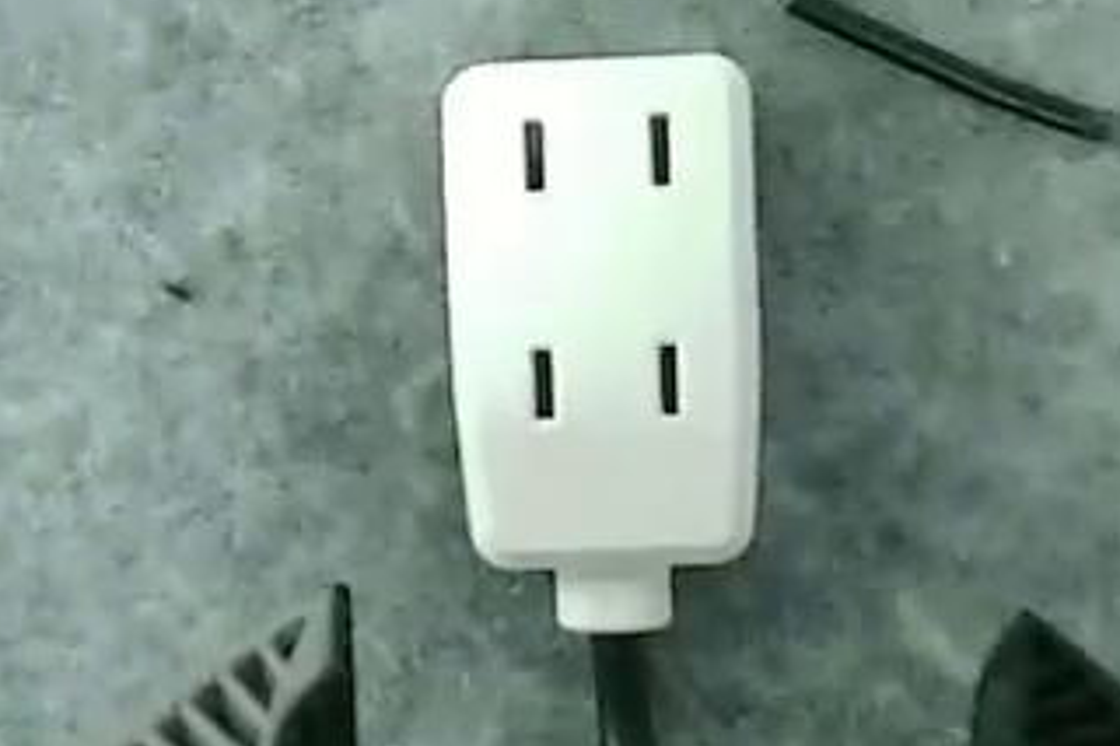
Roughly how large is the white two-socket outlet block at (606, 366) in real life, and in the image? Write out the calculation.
True size ≈ 5.6 cm
Edge pixels: (594, 62), (617, 632)
Apparent size = √((617 - 594)² + (632 - 62)²) = 570 px
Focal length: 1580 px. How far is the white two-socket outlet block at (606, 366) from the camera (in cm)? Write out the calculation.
Distance from the camera = focal length · true size / apparent size = 1580 · 5.6 / 570 = 15.5 cm
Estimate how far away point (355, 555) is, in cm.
17.0
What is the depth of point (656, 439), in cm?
15.1
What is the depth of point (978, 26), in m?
0.177
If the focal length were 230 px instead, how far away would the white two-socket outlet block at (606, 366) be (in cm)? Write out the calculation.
Distance from the camera = focal length · true size / apparent size = 230 · 5.6 / 570 = 2.3 cm
